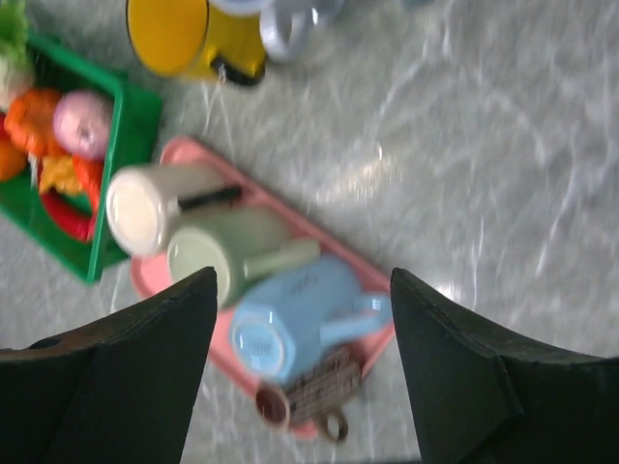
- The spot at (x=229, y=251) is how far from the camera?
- 30.5 centimeters
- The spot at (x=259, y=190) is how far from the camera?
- 37.2 centimeters
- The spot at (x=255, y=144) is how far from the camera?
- 37.6 centimeters
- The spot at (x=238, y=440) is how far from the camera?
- 47.9 centimeters
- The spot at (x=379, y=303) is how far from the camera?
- 31.6 centimeters
